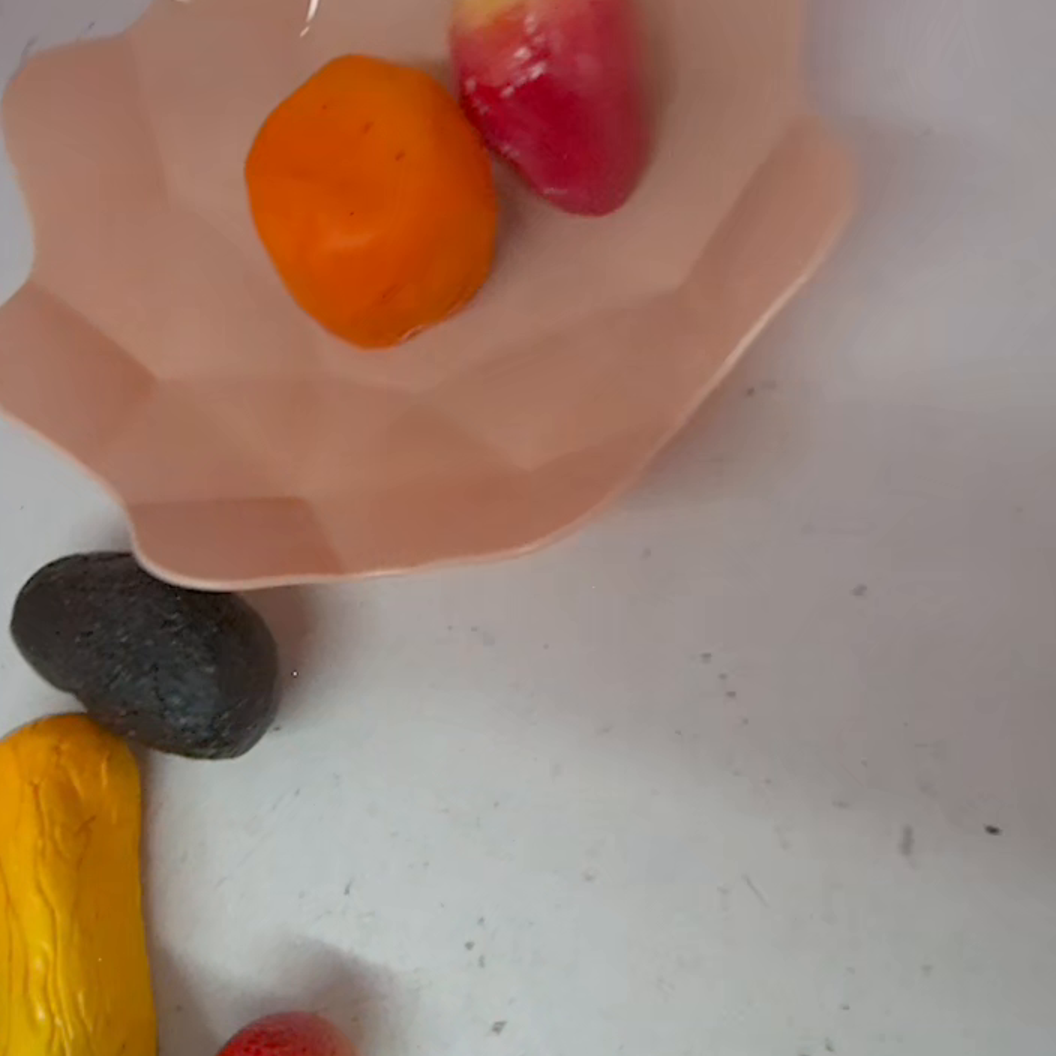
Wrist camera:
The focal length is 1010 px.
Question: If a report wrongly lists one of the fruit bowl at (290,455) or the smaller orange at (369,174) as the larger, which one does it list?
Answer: the smaller orange

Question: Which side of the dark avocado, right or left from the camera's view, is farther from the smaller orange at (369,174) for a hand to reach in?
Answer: left

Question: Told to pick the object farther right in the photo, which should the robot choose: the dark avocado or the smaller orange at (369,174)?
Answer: the smaller orange

